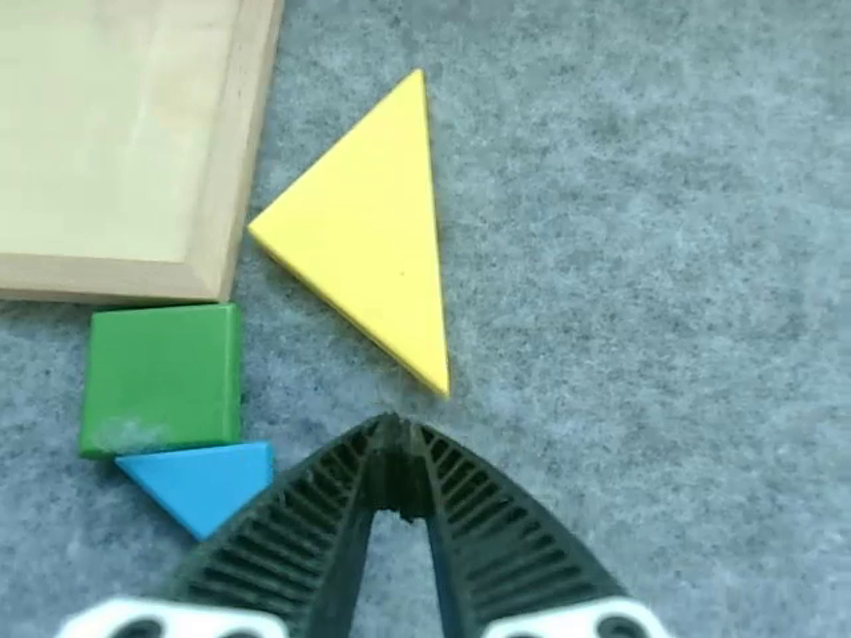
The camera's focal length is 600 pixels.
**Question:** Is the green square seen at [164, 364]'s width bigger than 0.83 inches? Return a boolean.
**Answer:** true

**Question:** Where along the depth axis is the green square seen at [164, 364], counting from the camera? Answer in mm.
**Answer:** Somewhere near 143 millimeters.

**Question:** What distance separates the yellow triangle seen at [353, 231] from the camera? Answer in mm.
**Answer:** Approximately 154 millimeters.

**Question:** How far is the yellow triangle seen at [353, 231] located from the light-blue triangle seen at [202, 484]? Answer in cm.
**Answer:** 7.0 centimeters or so.

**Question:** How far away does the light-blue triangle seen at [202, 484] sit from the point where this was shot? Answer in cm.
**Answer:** It's roughly 13.5 centimeters from the lens.

